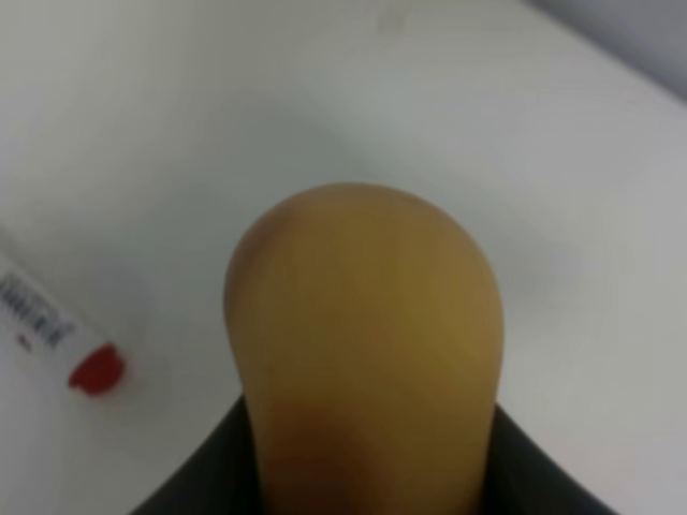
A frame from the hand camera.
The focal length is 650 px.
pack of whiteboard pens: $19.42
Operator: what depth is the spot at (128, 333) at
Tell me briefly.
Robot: From the viewpoint of this photo, the spot at (128, 333) is 19.0 centimeters away.
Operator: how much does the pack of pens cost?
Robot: the pack costs $19.42.
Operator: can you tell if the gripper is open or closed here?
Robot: not clear from this view
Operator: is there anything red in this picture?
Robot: yes, there's a red end on the white tube-shaped thing at the left.
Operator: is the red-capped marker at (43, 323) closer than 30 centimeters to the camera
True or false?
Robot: true
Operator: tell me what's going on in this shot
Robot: a big rounded orange-brown shape fills the lower middle of the view, with dark parts on both sides of it at the bottom. behind it is a pale, blurry surface with a white marker-like tube with a red end poking in from the left. there's also a grey strip in the top right corner.
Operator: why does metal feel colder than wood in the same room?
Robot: metal conducts heat away from your hand faster than wood does.
